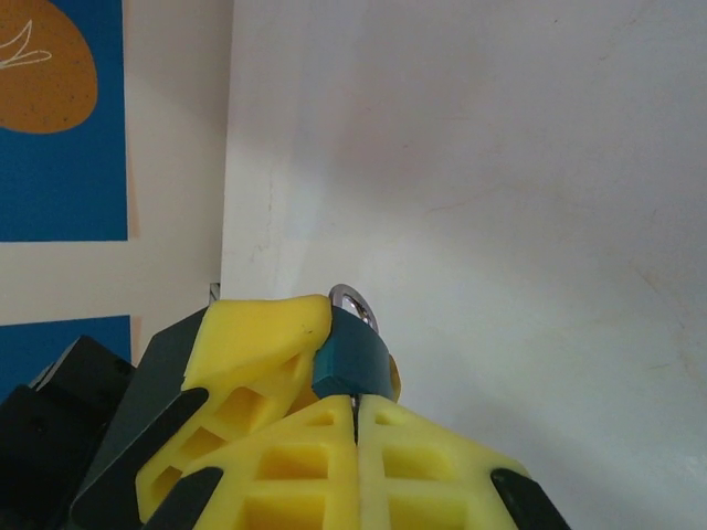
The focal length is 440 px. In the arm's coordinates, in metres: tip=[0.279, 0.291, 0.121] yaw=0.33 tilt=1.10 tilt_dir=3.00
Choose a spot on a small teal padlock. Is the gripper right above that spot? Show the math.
Small teal padlock: at (351, 363)
Where the gripper would land: (632, 357)
Error right in the picture ≈ -0.008 m
Error up in the picture ≈ 0.009 m
Picture right, in the arm's axes = (cos(yaw), sin(yaw)) = (cos(0.33), sin(0.33)) = (0.946, 0.324)
Picture up, in the arm's axes = (-sin(yaw), cos(yaw)) = (-0.324, 0.946)
Move = error right × picture right + error up × picture up = -0.008 × (0.946, 0.324) + 0.009 × (-0.324, 0.946) = (-0.010, 0.006) m
New position = tip + move = (0.279, 0.291) + (-0.010, 0.006) = (0.269, 0.297) m
Distance to move = √((-0.010)² + 0.006²) = 0.012 m
Lined up (within 0.02 m)? 0.012 < 0.02, so yes
